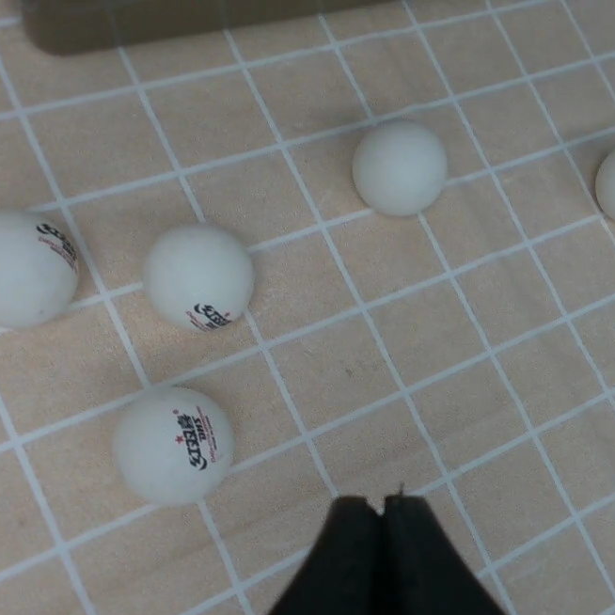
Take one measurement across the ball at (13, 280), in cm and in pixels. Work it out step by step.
Actual span ≈ 3.8 cm
Edges: (13, 212), (13, 327)
Span in pixels = 327 - 212 = 115 px
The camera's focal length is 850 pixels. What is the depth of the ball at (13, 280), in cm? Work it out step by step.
Depth = focal length × actual span / span in pixels = 850 × 3.8 / 115 = 28.1 cm
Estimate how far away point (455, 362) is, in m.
0.371
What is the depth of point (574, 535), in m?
0.367
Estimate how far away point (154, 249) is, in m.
0.305
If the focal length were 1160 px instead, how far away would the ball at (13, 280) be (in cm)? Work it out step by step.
Depth = focal length × actual span / span in pixels = 1160 × 3.8 / 115 = 38.3 cm
